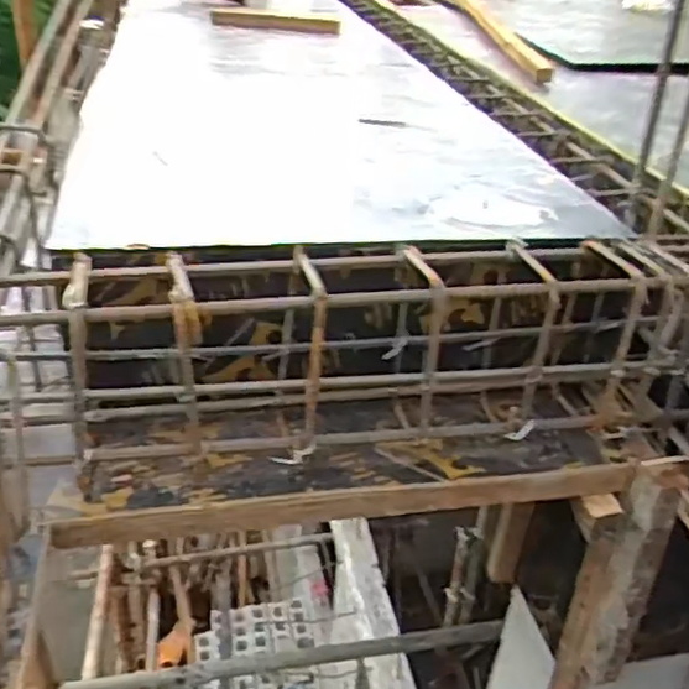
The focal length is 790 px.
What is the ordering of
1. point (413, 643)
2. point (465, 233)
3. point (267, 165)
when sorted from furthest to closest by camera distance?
point (413, 643)
point (267, 165)
point (465, 233)

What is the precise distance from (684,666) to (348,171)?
110.4 cm

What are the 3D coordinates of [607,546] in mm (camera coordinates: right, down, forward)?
(401, 307, 1195)

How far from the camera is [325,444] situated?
1.10 metres

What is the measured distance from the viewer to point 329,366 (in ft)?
3.88

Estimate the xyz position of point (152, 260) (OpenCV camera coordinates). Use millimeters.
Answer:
(-253, -111, 1047)

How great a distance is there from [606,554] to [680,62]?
2.607 feet

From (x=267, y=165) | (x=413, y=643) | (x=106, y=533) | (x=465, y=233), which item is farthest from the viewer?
(x=413, y=643)

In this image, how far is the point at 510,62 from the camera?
7.883ft

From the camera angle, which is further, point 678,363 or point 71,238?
point 678,363

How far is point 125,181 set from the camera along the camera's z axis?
1.25 meters

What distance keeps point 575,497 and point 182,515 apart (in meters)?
0.56

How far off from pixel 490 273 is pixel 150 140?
2.288 feet

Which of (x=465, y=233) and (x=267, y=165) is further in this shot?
(x=267, y=165)

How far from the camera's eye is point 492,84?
225.1 cm

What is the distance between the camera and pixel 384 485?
1079mm

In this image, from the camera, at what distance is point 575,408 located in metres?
1.28

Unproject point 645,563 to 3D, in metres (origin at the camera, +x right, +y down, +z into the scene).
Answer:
(0.452, 0.330, 1.182)

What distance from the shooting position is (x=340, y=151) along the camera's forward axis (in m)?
1.50

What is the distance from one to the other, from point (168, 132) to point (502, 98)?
1.01m

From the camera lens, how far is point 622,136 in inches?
73.18

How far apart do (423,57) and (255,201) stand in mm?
1599

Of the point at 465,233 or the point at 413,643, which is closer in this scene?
the point at 465,233
